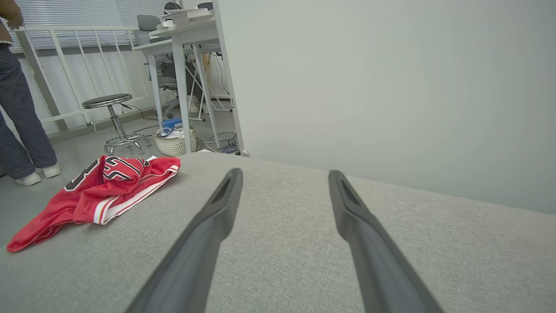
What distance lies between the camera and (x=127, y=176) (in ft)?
1.291

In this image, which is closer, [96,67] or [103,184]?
[103,184]

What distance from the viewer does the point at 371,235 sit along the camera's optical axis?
2.75 inches

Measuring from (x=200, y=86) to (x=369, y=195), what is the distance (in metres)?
2.606

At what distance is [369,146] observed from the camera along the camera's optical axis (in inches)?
23.96

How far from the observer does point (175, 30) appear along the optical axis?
968mm

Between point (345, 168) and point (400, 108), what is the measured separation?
0.783 feet

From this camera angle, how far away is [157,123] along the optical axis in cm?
255.5

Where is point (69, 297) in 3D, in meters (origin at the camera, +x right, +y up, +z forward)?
(-0.254, -0.172, 0.245)

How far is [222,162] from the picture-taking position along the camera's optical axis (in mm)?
532

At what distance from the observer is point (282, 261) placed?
9.89 inches

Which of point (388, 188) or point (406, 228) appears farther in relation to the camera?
point (388, 188)

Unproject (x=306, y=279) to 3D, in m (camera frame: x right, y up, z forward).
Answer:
(0.032, -0.133, 0.228)

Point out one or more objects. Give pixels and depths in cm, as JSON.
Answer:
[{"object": "garment", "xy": [86, 195], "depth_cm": 35.2}]

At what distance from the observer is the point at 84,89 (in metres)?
2.380

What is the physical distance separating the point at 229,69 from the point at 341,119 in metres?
0.439

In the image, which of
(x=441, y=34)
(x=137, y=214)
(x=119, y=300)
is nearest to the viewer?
(x=119, y=300)

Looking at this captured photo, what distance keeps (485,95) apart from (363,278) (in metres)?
0.573
